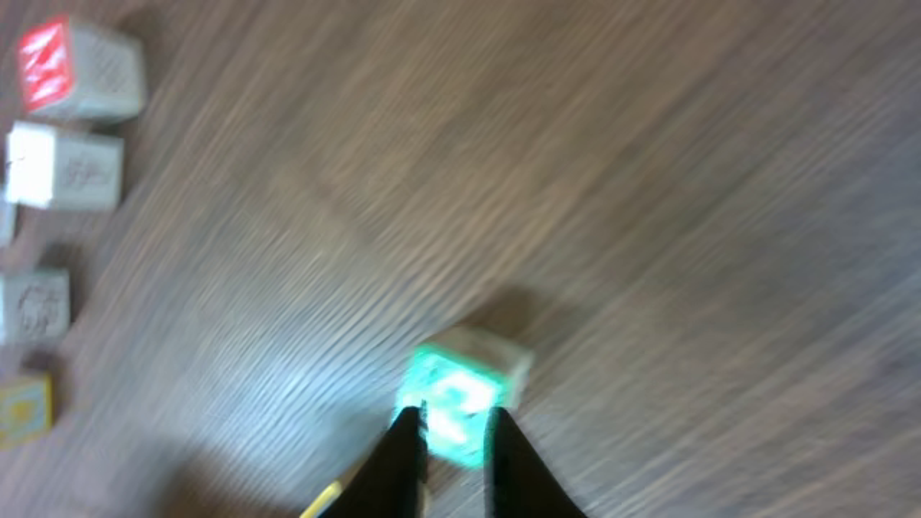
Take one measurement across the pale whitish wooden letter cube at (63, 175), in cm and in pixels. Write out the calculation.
Physical size ≈ 3.2 cm
Opposite edges: (61, 207), (66, 133)
Size in the image = √((66 − 61)² + (207 − 133)²) = 74 px
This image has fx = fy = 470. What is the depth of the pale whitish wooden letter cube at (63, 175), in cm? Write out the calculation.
Distance from the camera = focal length × physical size / size in the image = 470 × 3.2 / 74 = 20.3 cm
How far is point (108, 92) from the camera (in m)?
0.20
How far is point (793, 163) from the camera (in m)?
0.13
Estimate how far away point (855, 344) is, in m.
0.12
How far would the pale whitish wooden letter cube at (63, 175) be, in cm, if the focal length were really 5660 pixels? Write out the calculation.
Distance from the camera = focal length × physical size / size in the image = 5660 × 3.2 / 74 = 244.8 cm
